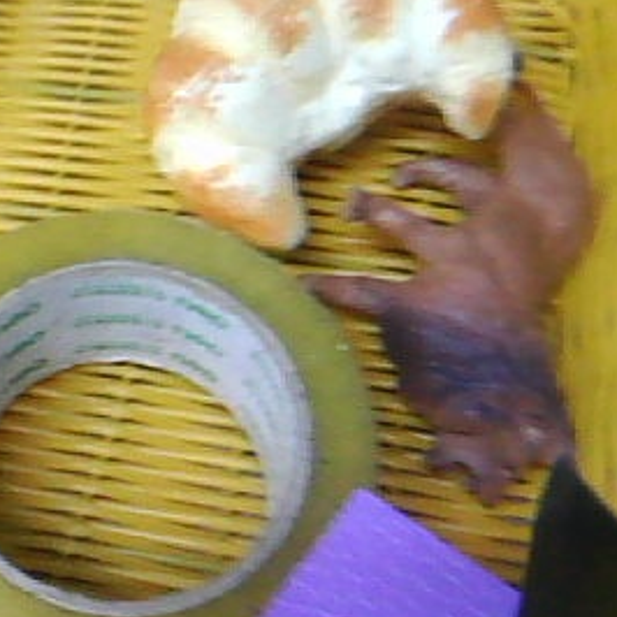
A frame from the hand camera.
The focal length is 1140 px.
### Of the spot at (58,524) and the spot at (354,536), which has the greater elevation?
the spot at (354,536)

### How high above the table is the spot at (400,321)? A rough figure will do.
3 cm

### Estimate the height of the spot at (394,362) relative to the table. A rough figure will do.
2 cm

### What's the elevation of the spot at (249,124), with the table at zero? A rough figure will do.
5 cm

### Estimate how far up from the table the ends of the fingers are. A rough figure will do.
16 cm

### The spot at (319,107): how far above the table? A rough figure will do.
4 cm

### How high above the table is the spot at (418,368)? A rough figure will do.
3 cm

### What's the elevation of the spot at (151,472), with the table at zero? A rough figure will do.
0 cm

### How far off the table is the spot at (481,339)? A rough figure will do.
4 cm

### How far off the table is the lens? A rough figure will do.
28 cm

